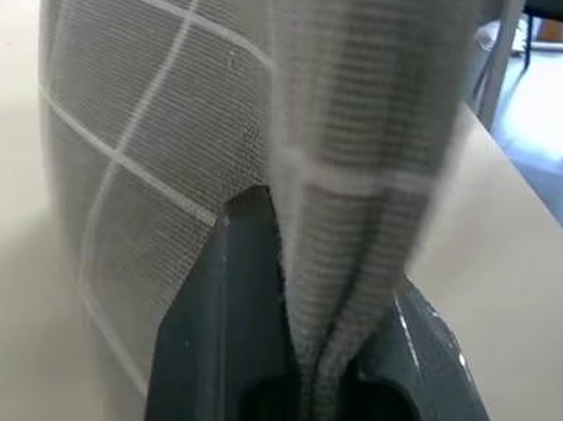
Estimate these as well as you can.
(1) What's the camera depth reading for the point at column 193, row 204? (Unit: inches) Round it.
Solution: That's 4 in.
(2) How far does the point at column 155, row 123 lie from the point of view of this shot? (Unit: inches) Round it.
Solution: The camera is 4 in from the point at column 155, row 123.
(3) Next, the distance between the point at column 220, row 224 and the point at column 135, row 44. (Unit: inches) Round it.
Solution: Around 2 in, point to point.
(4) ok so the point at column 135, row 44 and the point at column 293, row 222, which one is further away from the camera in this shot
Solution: Farther: the point at column 135, row 44
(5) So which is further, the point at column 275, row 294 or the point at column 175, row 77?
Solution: The point at column 175, row 77 sits farther back.
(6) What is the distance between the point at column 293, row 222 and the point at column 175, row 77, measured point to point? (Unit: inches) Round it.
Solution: They're about 2 in apart.
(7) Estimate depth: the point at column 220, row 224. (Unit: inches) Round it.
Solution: 3 in, roughly.
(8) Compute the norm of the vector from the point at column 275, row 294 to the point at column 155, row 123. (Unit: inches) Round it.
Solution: Roughly 2 in.
